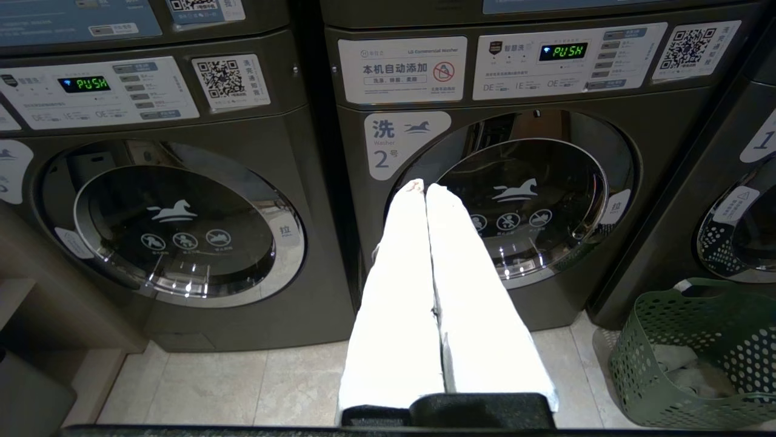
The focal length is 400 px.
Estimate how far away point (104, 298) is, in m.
1.153
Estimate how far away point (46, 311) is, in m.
1.167
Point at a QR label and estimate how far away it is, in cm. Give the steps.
Position in the image: (230, 74)
Endpoints: (200, 84), (263, 78)
Size in pixels = sqrt((263 - 200)^2 + (84 - 78)^2) = 63 px
True size ≈ 9.9 cm
Distance from the camera = focal length * true size / size in pixels = 400 * 9.9 / 63 = 62.9 cm
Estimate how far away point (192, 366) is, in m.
1.326
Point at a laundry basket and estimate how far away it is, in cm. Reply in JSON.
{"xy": [723, 325], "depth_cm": 112.1}
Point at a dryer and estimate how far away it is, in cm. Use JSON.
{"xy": [526, 102], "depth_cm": 67.6}
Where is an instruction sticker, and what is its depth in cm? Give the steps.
Position in the image: (397, 70)
Endpoints: (342, 72), (464, 68)
Size in pixels = sqrt((464 - 342)^2 + (72 - 68)^2) = 122 px
True size ≈ 19.4 cm
Distance from the camera = focal length * true size / size in pixels = 400 * 19.4 / 122 = 63.6 cm
